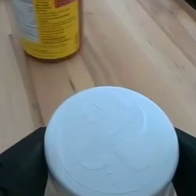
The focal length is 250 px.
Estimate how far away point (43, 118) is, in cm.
23.6
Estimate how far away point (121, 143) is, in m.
0.090
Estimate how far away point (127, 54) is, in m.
0.295
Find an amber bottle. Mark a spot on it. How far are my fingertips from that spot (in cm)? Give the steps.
Where the fingertips would meet: pixel (110, 136), depth: about 10.9 cm
Amber bottle: pixel (43, 1), depth: about 21.9 cm
Ahead = object depth - fingertip depth = 21.9 - 10.9 = 11.0 cm
Right of the fingertips: about -4.8 cm
Down from the fingertips: about -10.0 cm
Straight-line distance = sqrt(ahead^2 + right^2 + down^2) = sqrt(11.0^2 + (-4.8)^2 + (-10.0)^2) = 15.6 cm
